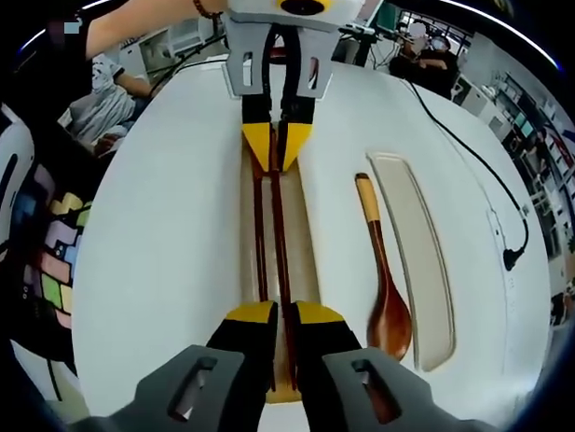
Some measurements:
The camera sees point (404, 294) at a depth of 13.7 cm.
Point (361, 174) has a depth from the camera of 18.7 cm.
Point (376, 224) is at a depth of 16.2 cm.
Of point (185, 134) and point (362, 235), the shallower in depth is point (362, 235).
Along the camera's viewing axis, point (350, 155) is 20.5 cm out.
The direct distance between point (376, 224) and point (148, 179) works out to 23.3 cm.
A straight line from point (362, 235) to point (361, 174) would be 6.6 cm long.
